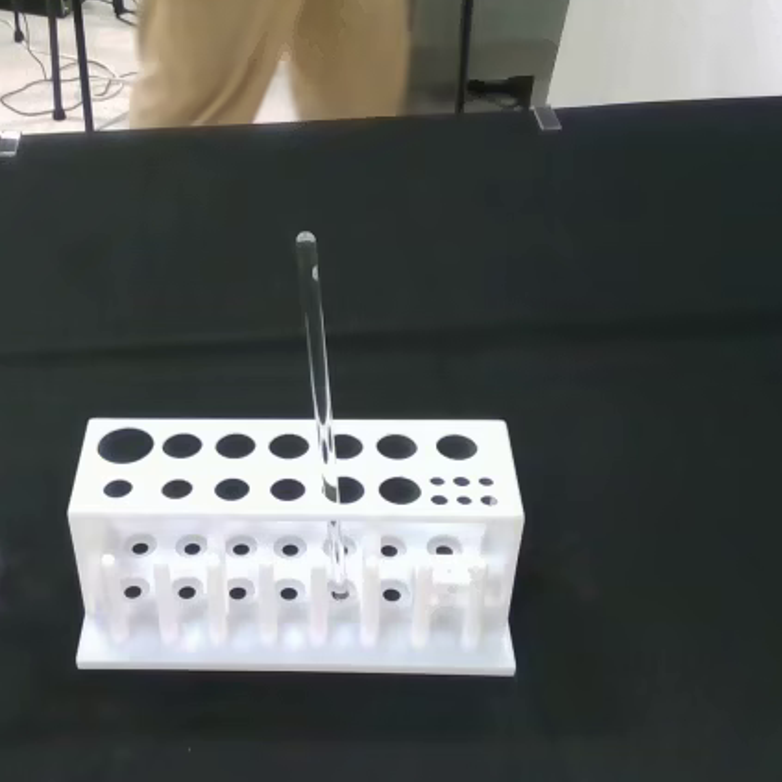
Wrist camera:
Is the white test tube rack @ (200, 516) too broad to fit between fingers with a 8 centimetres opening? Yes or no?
Yes.
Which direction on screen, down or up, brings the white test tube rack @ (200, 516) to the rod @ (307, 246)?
up
